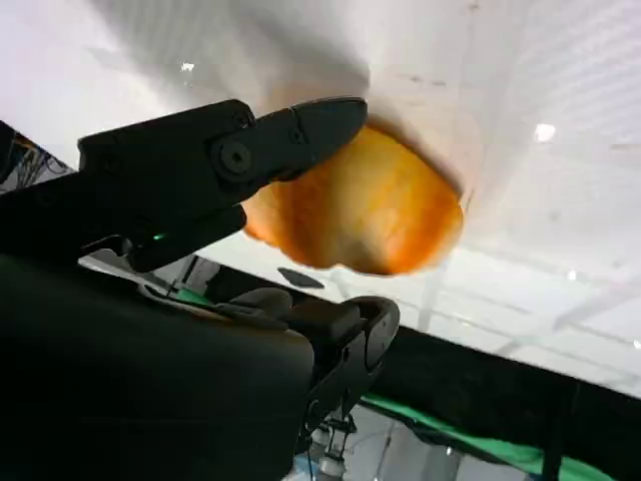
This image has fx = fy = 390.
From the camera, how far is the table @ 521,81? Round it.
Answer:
Approx. 10 centimeters
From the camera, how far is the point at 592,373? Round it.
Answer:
Approx. 35 centimeters
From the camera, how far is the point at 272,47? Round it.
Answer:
Approx. 12 centimeters
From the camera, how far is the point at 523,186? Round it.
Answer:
Approx. 14 centimeters
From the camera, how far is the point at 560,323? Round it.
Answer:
Approx. 26 centimeters
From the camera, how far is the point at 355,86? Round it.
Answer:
Approx. 13 centimeters
